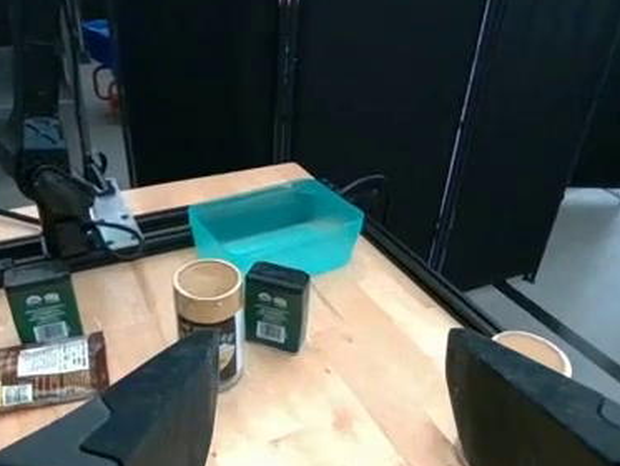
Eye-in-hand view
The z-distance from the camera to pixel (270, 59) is 131 cm.
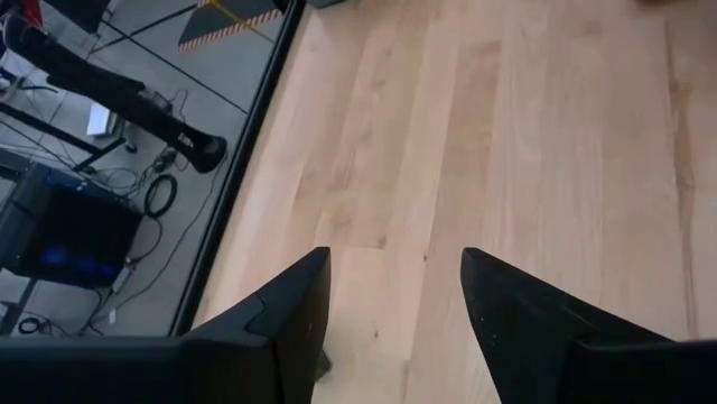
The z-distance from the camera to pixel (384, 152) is 42 cm.
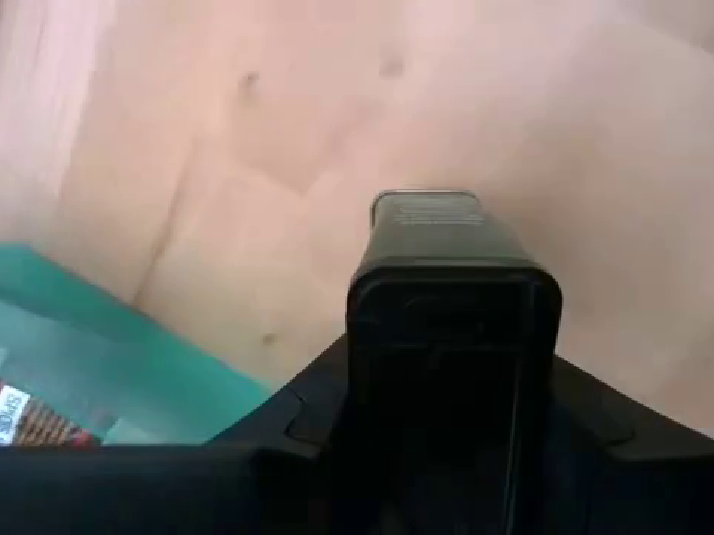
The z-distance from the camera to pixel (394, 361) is 7 cm.
